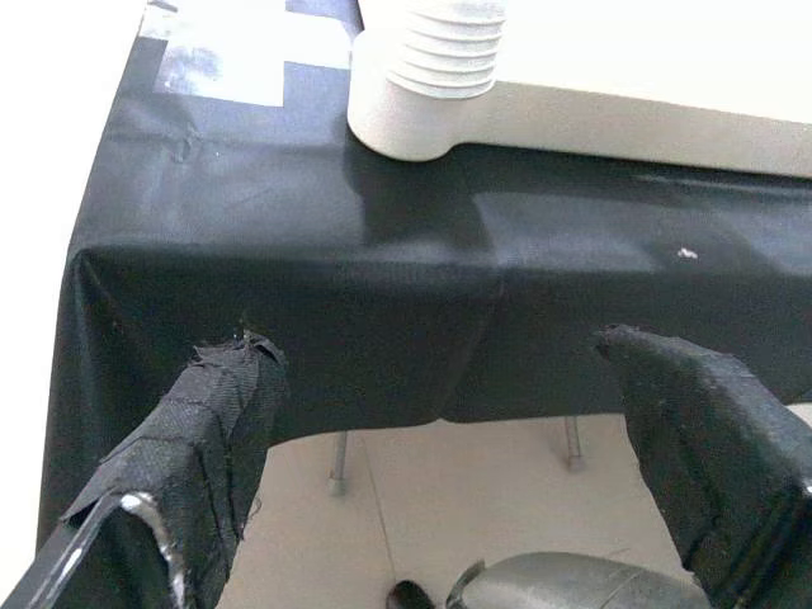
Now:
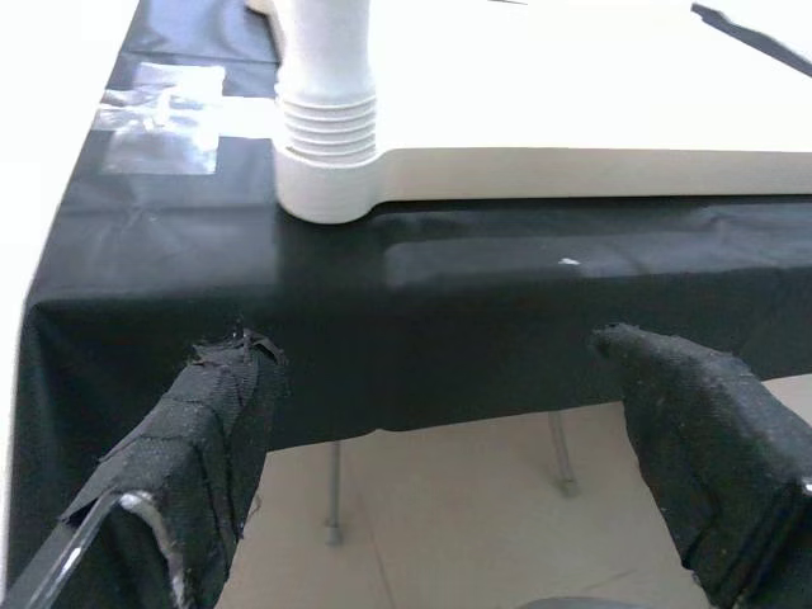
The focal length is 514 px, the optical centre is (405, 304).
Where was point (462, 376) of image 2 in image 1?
[544, 365]
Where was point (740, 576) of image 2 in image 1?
on the gripper
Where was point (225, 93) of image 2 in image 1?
[289, 8]
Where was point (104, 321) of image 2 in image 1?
[162, 274]
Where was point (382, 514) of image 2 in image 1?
[387, 471]
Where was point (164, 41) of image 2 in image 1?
out of view
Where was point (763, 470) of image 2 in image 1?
on the gripper
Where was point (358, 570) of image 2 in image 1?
[360, 524]
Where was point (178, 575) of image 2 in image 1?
on the gripper
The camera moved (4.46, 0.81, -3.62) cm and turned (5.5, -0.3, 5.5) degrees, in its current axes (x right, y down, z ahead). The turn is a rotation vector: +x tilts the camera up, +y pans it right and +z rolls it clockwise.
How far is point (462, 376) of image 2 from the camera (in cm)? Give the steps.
In image 1: (544, 365)
Lens distortion: small
With the camera's turn undone = (544, 365) rotated by (-5.5, 0.3, -5.5) degrees = (557, 402)
Parallax in x = 557 - 462 = 95 px
Pixels from centre = 557 - 405 = 152 px
Depth = (focal length * move right - pixels from centre * move ahead) / parallax = (514 * 4.46 - 152 * (-3.62)) / 95 = (2292.44 - (-550.24)) / 95 = 2842.68 / 95 = 29.9 cm
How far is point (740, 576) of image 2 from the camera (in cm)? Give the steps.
In image 1: it moves with the camera, so can't triangulate
Depth ~ 6.6 cm
